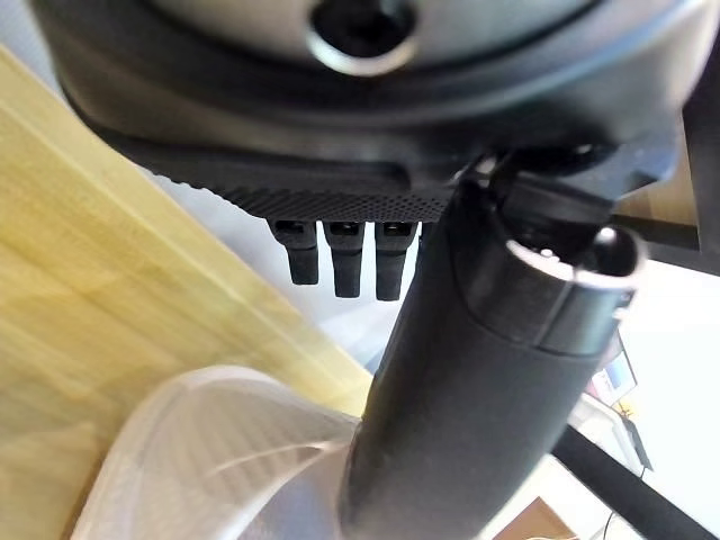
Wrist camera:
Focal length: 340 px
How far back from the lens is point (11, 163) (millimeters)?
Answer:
173 mm
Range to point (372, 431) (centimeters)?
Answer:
8.1 cm
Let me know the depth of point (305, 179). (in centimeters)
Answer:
6.1 cm
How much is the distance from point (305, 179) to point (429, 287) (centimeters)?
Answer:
3.0 cm
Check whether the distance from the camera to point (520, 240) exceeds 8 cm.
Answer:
No
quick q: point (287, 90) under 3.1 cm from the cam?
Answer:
No
